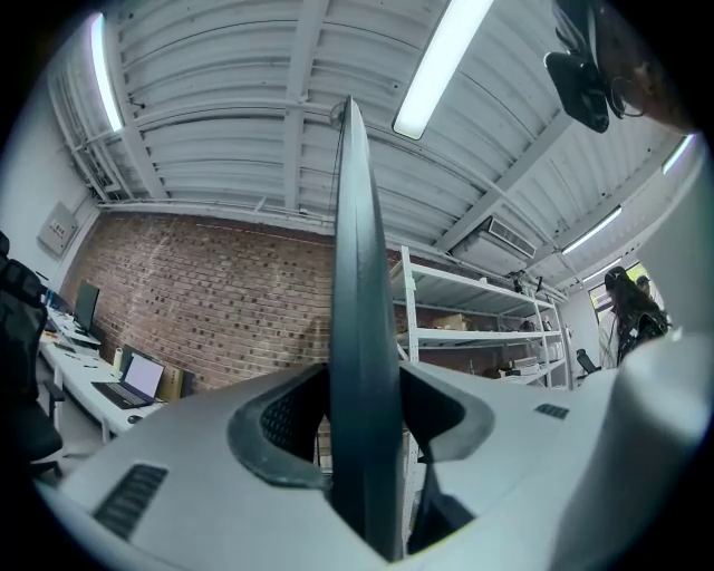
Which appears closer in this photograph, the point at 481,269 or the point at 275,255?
the point at 275,255

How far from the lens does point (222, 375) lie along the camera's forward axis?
3.162 feet

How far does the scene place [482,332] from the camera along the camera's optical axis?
1.010 meters

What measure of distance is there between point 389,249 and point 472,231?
106.9cm

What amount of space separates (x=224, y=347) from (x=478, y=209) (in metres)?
2.760

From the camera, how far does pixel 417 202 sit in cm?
170.7

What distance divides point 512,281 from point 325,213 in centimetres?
337.4

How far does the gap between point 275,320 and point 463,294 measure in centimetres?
164.6

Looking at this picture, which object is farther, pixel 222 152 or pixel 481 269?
pixel 481 269

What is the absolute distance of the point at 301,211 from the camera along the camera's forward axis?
1624mm

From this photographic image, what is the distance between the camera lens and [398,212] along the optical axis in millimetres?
1861

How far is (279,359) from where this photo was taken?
3.773ft

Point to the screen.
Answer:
(144,377)

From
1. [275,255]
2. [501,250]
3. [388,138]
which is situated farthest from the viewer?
[501,250]

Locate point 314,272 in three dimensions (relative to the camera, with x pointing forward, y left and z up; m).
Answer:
(1.531, 0.401, 0.101)

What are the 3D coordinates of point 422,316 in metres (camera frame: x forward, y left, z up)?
(1.632, -0.660, -0.333)

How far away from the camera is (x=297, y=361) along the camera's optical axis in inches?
46.58

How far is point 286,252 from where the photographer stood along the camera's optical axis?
5.030 ft
